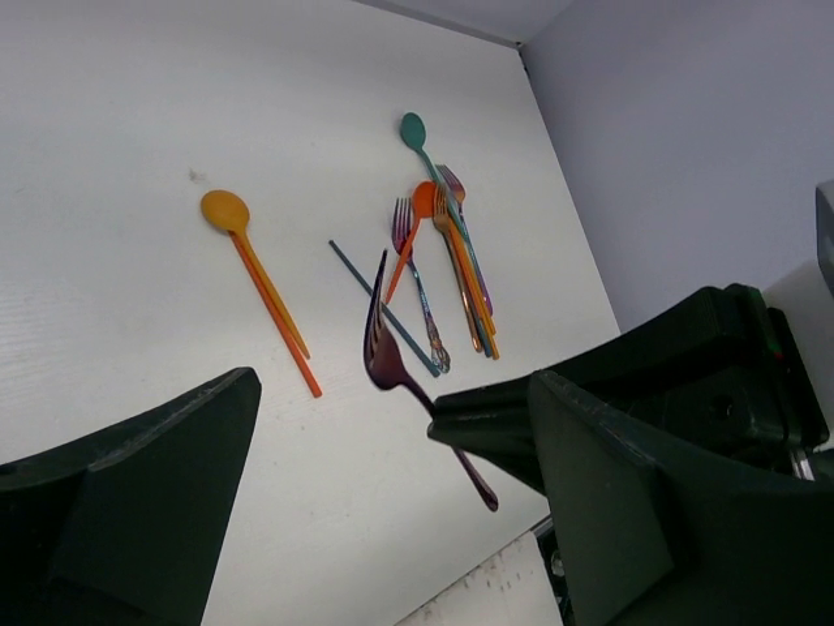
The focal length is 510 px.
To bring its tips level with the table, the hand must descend 30.5 cm.
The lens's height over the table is 42.5 cm.
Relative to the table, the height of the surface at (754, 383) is 36.8 cm.
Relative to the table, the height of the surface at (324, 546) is 0.0 cm.
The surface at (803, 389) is 37.5 cm above the table.
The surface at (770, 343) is 37.1 cm above the table.
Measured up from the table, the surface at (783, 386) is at 37.2 cm.
